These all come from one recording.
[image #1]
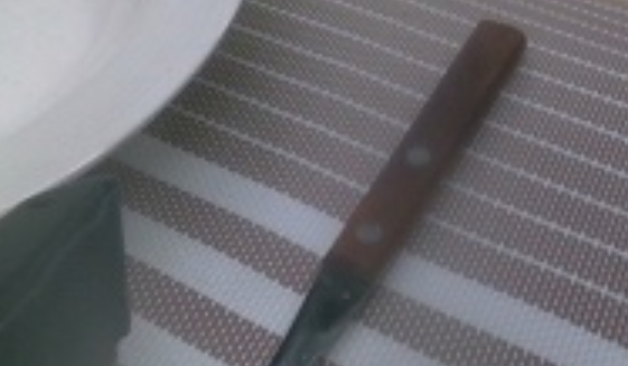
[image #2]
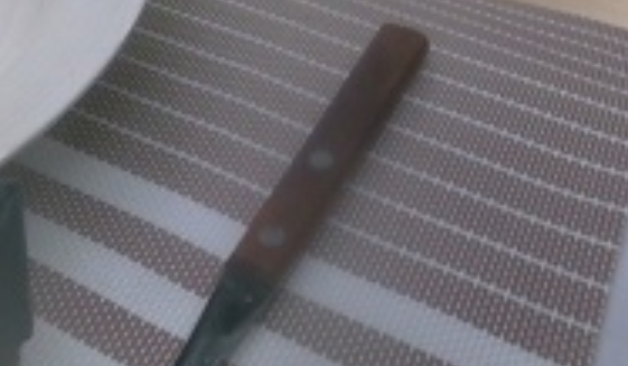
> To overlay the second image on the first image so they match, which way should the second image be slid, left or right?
right
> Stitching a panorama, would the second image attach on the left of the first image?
no
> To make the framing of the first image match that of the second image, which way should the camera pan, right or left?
right
